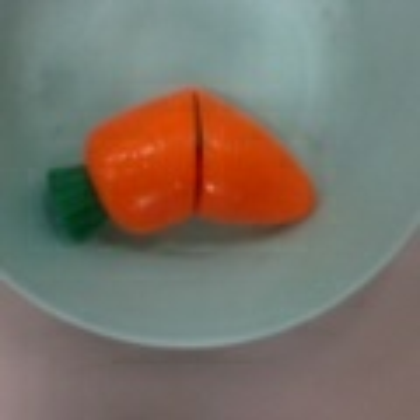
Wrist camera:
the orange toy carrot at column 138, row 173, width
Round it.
4 centimetres
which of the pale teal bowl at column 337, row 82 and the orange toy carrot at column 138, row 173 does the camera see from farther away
The pale teal bowl
